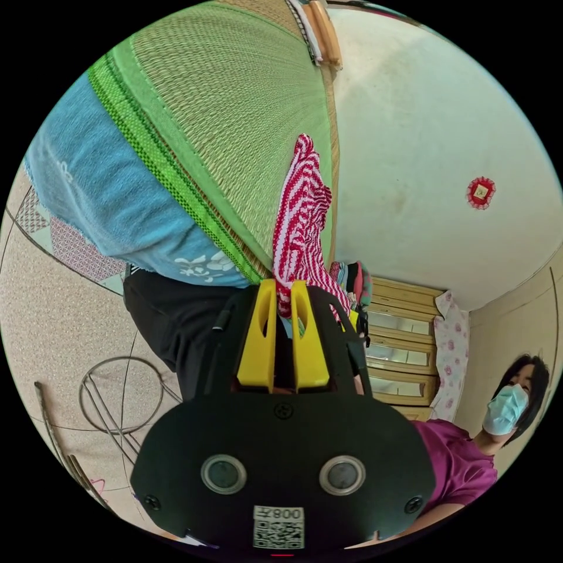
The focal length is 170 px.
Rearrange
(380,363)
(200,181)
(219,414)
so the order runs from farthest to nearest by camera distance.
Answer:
(380,363)
(200,181)
(219,414)

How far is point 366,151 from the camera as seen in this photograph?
931 mm

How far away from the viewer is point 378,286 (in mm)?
2320

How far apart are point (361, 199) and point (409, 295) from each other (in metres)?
1.694

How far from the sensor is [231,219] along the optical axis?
6.48 inches

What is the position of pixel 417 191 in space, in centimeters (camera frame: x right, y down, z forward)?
(116.2, -82.0, 101.2)

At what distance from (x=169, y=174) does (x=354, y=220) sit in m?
1.855

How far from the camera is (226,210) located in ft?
0.510

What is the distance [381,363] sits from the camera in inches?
77.49

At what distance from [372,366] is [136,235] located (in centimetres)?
260.1

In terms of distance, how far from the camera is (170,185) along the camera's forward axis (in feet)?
0.313

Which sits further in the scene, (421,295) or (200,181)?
(421,295)

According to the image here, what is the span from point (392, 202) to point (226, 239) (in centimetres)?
168.1

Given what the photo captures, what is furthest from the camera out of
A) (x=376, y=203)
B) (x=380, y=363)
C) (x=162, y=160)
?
(x=380, y=363)

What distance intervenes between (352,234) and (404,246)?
25.98 inches

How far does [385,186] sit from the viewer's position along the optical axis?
113.6 cm

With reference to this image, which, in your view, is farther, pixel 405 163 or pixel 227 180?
pixel 405 163

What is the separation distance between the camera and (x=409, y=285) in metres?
2.167

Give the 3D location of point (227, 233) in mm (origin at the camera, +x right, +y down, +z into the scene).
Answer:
(-59, -56, 167)

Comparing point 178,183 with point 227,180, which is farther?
point 227,180

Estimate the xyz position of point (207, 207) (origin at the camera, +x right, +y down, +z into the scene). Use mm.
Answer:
(-69, -72, 133)

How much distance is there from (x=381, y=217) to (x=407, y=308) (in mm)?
1448

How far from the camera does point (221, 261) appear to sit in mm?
204
